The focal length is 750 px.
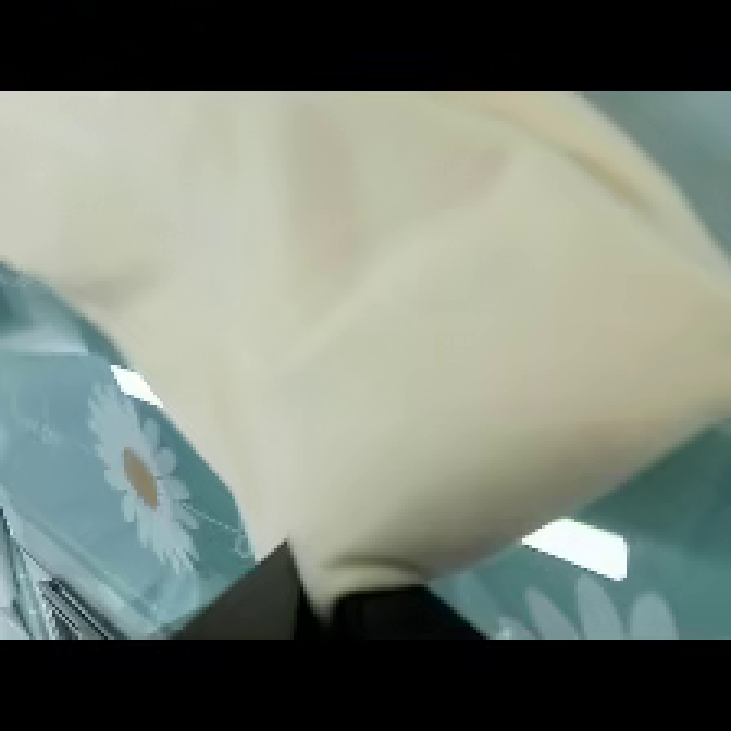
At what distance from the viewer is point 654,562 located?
0.636 feet

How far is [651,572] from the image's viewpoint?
0.196m

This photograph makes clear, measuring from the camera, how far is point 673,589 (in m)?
0.192

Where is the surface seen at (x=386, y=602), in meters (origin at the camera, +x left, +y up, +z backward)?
(-0.014, -0.039, -0.147)

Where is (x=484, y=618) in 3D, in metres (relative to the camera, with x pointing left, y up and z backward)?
(-0.057, -0.072, -0.255)

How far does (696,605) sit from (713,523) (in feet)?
0.083

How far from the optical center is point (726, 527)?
0.573 feet

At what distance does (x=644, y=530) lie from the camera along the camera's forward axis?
0.628 ft

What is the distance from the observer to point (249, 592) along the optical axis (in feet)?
0.495

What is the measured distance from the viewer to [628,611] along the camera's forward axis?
207 mm

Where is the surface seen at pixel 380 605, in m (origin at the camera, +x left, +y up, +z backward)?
(-0.012, -0.039, -0.147)

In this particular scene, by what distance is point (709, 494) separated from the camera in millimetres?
174

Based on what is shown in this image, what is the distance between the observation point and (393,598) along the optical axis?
0.485 feet
